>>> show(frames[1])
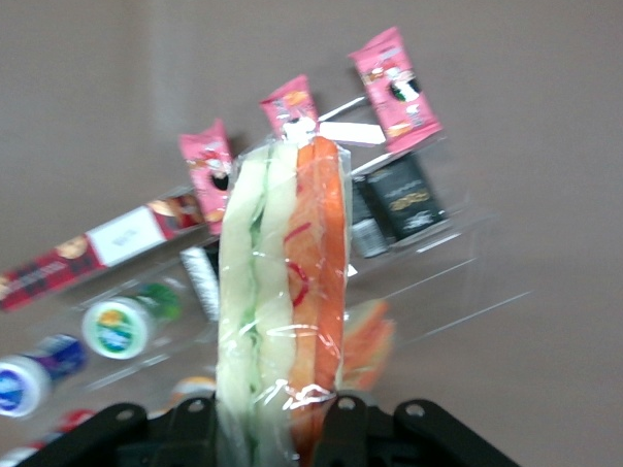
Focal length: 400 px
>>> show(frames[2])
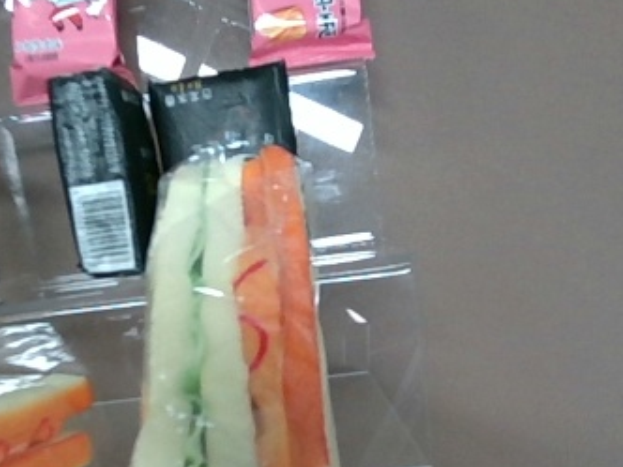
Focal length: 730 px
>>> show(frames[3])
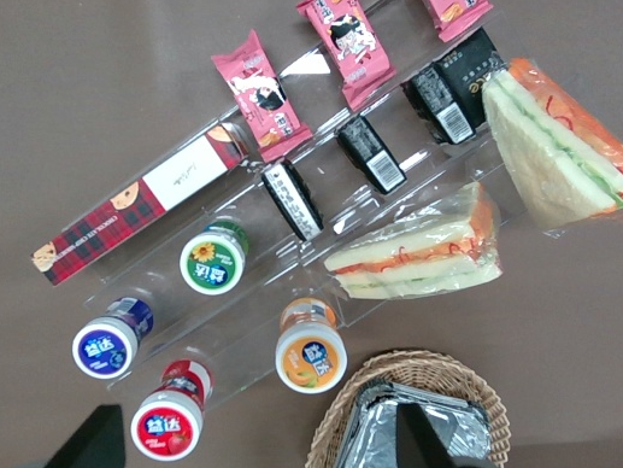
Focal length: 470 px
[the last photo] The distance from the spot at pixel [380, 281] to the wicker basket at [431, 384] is 10.7 in.
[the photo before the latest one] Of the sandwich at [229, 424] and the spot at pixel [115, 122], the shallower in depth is the sandwich at [229, 424].
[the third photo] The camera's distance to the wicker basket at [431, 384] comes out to 23.1 in.
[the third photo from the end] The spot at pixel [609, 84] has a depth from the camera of 17.8 in.
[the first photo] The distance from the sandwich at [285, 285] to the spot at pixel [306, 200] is 1.2 in.
